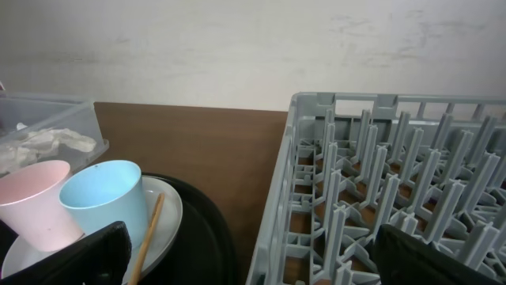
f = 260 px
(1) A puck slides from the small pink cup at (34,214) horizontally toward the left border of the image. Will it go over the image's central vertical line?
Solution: no
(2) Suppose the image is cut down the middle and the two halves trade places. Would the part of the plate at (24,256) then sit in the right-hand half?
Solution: yes
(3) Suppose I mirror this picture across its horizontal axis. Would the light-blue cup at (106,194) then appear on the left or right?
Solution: left
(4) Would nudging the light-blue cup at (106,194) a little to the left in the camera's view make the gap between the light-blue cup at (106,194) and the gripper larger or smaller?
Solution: larger
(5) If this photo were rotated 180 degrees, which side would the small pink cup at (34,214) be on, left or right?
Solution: right
